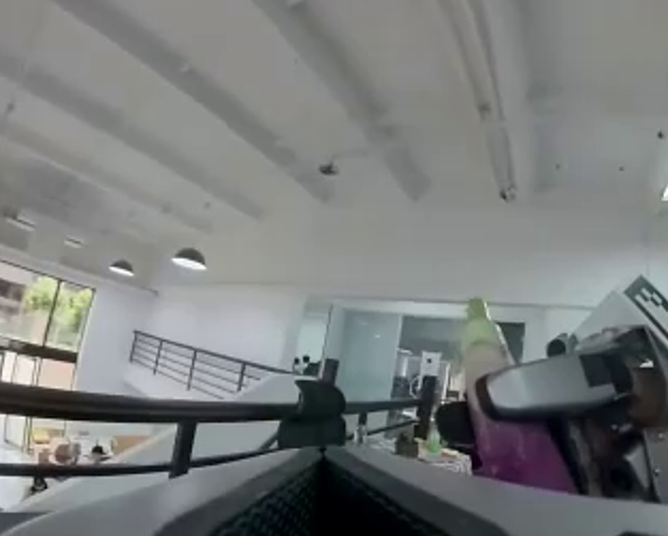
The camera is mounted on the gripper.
**Question:** Of point (x=363, y=86) and point (x=94, y=103), which one is farther from the camera?
**Answer:** Point (x=94, y=103).

**Question:** Of point (x=329, y=225) and point (x=118, y=329), which one is farther from the camera?
**Answer:** Point (x=118, y=329).

**Question:** Of point (x=101, y=255) and point (x=558, y=257), which one is farther from the camera?
**Answer:** Point (x=101, y=255).

**Question:** please estimate depth for point (x=141, y=272)
Spell it out.
**Answer:** Twenty-two feet.

**Question:** Give me the direct distance from point (x=94, y=103) to point (x=329, y=225). Spell it out.
**Answer:** Twelve feet.

